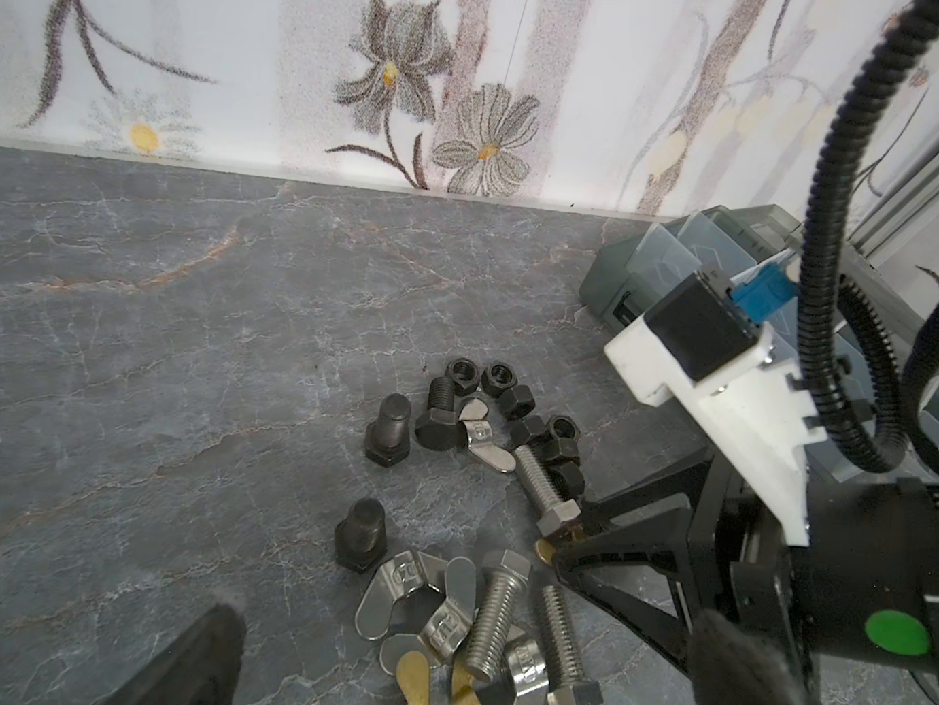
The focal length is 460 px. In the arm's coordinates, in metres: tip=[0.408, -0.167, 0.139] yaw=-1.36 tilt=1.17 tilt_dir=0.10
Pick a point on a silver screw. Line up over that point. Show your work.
Silver screw: pixel (507, 567)
Going straight down, the gripper lands at: (377, 702)
Offset right in the picture ~ 0.052 m
Offset up in the picture ~ 0.048 m
Picture right, in the arm's axes = (cos(yaw), sin(yaw)) = (cos(-1.36), sin(-1.36)) = (0.209, -0.978)
Picture up, in the arm's axes = (-sin(yaw), cos(yaw)) = (0.978, 0.209)
Move = offset right * picture right + offset up * picture up = 0.052 * (0.209, -0.978) + 0.048 * (0.978, 0.209) = (0.058, -0.041) m
Goal = tip + move = (0.408, -0.167) + (0.058, -0.041) = (0.466, -0.208) m
Distance to move = sqrt(0.058**2 + (-0.041)**2) = 0.071 m
Lined up already (within 0.02 m)? 0.071 >= 0.02, so no
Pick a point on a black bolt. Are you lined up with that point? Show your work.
Black bolt: pixel (362, 531)
Going straight down, the gripper lands at: (377, 702)
Offset right in the picture ~ -0.017 m
Offset up in the picture ~ 0.053 m
Picture right, in the arm's axes = (cos(yaw), sin(yaw)) = (cos(-1.36), sin(-1.36)) = (0.209, -0.978)
Picture up, in the arm's axes = (-sin(yaw), cos(yaw)) = (0.978, 0.209)
Move = offset right * picture right + offset up * picture up = -0.017 * (0.209, -0.978) + 0.053 * (0.978, 0.209) = (0.048, 0.028) m
Goal = tip + move = (0.408, -0.167) + (0.048, 0.028) = (0.456, -0.139) m
Distance to move = sqrt(0.048**2 + 0.028**2) = 0.056 m
Lined up (within 0.02 m)? 0.056 >= 0.02, so no
